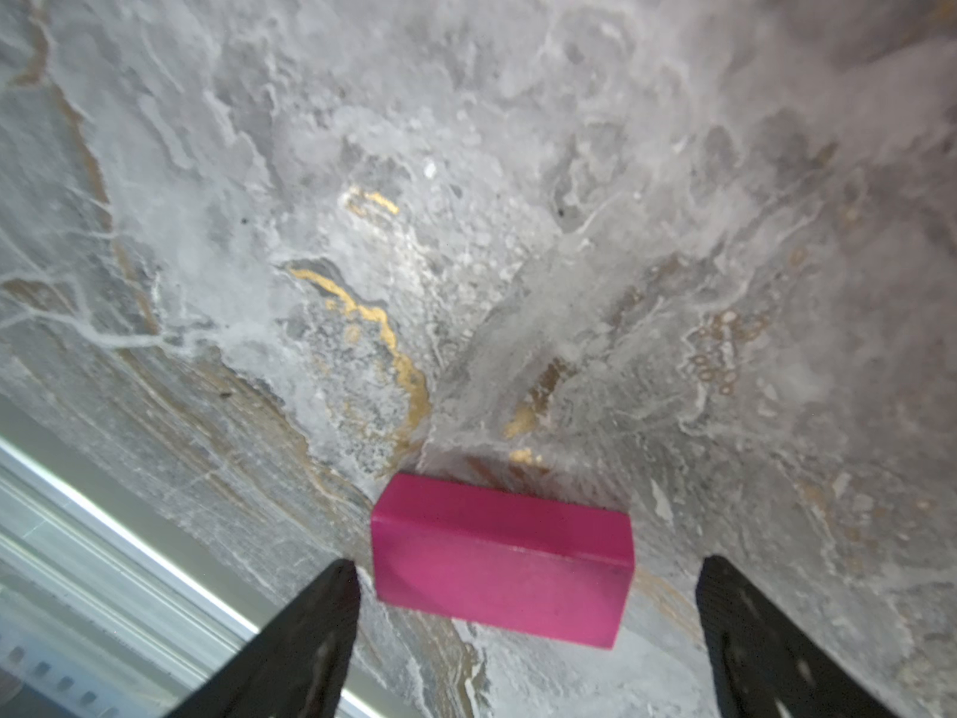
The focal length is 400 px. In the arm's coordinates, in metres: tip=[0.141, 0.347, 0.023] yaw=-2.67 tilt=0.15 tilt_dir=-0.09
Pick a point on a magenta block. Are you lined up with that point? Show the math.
Magenta block: pixel (500, 559)
Where the gripper would land: (534, 583)
Gap right in the image ≈ -0.007 m
Gap up in the image ≈ 0.010 m
Image right, in the arm's axes = (cos(yaw), sin(yaw)) = (cos(-2.67), sin(-2.67)) = (-0.891, -0.454)
Image up, in the arm's axes = (-sin(yaw), cos(yaw)) = (0.454, -0.891)
Move = gap right * image right + gap up * image up = -0.007 * (-0.891, -0.454) + 0.010 * (0.454, -0.891) = (0.011, -0.006) m
Goal = tip + move = (0.141, 0.347) + (0.011, -0.006) = (0.152, 0.341) m
Length of the move = sqrt(0.011^2 + (-0.006)^2) = 0.013 m
Lined up (within 0.02 m)? 0.013 < 0.02, so yes
